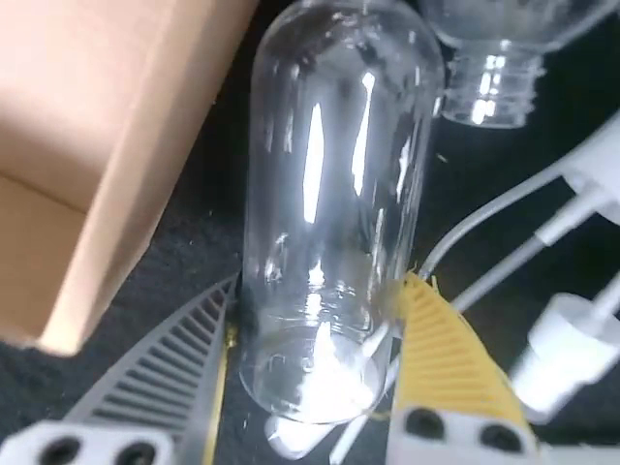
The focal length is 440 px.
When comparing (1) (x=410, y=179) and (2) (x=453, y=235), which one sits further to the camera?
(2) (x=453, y=235)

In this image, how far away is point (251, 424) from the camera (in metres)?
0.173

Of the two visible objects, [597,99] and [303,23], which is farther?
[597,99]

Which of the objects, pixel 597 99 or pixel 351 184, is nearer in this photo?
pixel 351 184

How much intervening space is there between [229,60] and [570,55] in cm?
9.0

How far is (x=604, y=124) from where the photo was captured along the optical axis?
0.123 m

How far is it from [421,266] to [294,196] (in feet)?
0.205

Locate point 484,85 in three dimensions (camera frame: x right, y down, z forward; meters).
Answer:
(0.041, -0.031, 0.098)

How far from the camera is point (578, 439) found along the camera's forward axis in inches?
6.58

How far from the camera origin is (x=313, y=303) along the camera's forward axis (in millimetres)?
105

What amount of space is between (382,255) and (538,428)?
0.117 meters

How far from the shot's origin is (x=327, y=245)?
0.101 metres

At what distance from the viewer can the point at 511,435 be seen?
0.075 meters

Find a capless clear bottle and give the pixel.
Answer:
(329, 212)

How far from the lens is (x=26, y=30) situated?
4.87 inches

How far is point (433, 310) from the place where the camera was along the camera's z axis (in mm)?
109

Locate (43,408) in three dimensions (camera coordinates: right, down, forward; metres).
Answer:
(-0.101, 0.072, 0.175)

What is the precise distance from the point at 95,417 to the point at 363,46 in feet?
0.280

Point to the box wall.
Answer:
[108,146]
